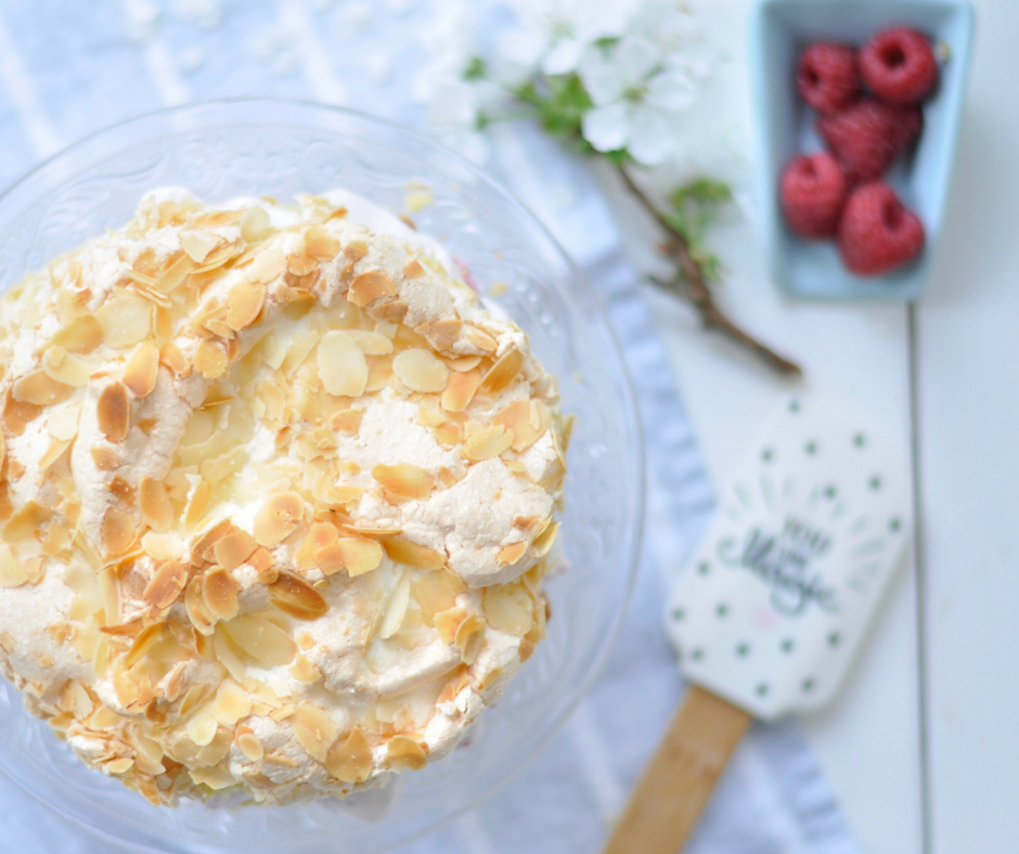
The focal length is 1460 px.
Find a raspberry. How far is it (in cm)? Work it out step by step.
Position in the image: (869, 136)
Opposite edges: (829, 147), (921, 120)
Apparent span = sqrt((921 - 829)^2 + (147 - 120)^2) = 96 px
Actual span: about 2.7 cm
Depth = focal length * actual span / apparent span = 1460 * 2.7 / 96 = 41.1 cm
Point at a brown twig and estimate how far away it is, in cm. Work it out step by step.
Position in the image: (703, 287)
Opposite edges: (618, 168), (783, 374)
Apparent span = sqrt((783 - 618)^2 + (374 - 168)^2) = 264 px
Actual span: about 7.4 cm
Depth = focal length * actual span / apparent span = 1460 * 7.4 / 264 = 40.9 cm
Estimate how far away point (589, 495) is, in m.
0.37
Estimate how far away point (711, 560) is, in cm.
40.9
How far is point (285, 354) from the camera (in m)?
0.31
